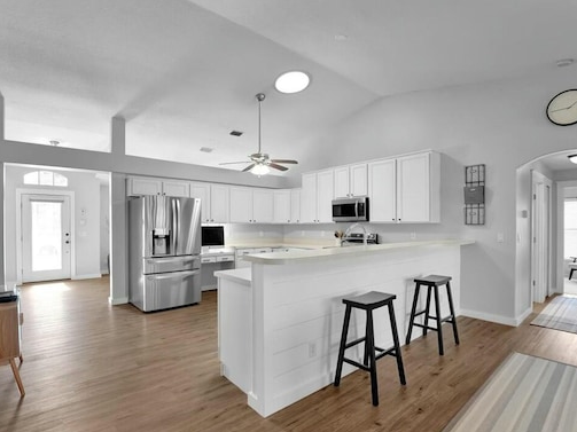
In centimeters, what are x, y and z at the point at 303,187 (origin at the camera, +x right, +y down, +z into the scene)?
(29, -57, 665)

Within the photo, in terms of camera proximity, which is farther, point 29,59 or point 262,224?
point 262,224

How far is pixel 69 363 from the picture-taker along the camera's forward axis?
3061 mm

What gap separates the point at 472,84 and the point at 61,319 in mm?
6481

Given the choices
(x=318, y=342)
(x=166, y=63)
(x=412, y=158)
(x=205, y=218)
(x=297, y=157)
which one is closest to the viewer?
(x=318, y=342)

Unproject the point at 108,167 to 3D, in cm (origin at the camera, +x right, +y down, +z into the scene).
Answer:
(-280, -74, 513)

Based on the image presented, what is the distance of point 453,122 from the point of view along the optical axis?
4777 millimetres

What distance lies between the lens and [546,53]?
358cm

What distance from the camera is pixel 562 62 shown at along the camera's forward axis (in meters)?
3.72

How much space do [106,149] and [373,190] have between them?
5.43 m

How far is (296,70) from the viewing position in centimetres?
466

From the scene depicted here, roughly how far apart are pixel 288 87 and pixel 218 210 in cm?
263

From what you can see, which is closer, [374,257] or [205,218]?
[374,257]

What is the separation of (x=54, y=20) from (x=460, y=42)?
4078 mm

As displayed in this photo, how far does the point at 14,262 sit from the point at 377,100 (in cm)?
809

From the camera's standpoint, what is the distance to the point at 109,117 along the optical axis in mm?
5234

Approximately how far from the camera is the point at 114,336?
3825 mm

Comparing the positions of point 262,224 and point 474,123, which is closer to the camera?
point 474,123

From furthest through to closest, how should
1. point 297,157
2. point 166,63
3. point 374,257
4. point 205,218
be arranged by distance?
point 297,157 > point 205,218 > point 166,63 > point 374,257

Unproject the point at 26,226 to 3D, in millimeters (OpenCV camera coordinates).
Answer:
(-5764, 230, 7214)

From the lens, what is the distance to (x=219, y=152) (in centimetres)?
694

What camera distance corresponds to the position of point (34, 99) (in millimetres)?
4489

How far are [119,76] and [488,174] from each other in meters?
4.93
